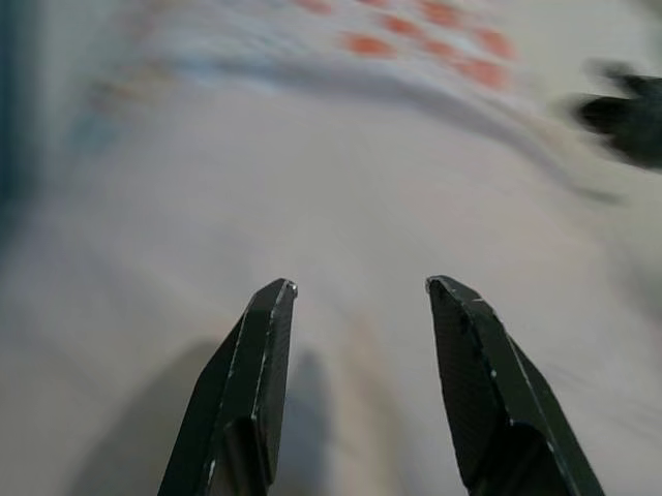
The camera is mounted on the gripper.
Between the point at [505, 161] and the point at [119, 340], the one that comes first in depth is the point at [119, 340].
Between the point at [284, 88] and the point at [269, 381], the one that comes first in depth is the point at [269, 381].
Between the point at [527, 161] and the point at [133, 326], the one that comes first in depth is the point at [133, 326].
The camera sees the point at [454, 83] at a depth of 251 mm.
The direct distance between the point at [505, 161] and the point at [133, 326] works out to 200 mm.
